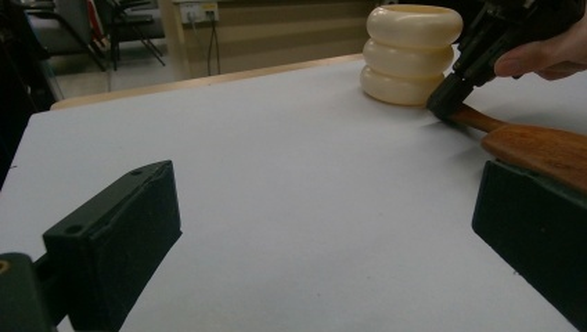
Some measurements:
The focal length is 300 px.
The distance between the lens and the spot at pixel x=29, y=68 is 113.8 cm.
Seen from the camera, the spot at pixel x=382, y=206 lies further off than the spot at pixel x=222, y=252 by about 3.4 cm.
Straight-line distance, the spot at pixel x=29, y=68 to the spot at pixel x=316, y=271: 147.4 cm.
